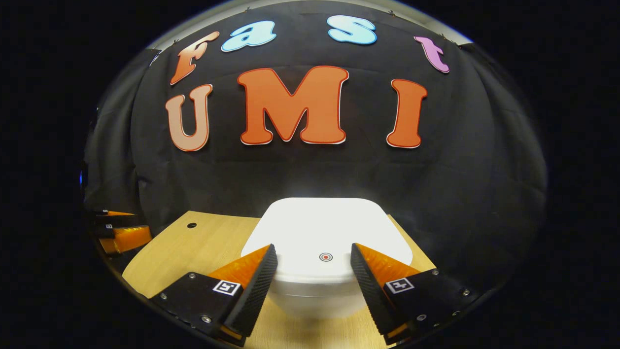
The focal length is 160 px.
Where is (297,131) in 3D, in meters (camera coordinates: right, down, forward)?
(-0.041, -0.169, 0.525)

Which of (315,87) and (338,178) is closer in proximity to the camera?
(315,87)

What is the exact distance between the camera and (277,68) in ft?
1.380

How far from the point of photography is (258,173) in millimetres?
621

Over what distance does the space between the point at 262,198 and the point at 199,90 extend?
0.637 meters

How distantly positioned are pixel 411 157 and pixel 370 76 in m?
0.378

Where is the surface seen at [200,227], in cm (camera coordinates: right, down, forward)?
(-54.7, 29.7, 60.8)

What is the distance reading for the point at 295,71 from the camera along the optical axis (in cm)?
42.4

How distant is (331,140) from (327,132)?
35 mm

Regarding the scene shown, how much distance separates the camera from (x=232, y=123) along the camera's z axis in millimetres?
530

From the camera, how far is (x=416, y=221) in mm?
639

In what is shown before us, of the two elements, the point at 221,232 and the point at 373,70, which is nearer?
the point at 373,70

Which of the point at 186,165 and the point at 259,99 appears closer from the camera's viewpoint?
the point at 259,99

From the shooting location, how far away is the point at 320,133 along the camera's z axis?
1.714 ft

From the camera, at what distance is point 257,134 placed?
0.543 m

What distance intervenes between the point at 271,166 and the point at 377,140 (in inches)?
16.26

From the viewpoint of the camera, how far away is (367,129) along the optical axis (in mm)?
501

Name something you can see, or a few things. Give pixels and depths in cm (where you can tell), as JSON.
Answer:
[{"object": "white garbage bin", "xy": [314, 294]}, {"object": "pale wooden table", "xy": [201, 244], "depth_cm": 49.1}]
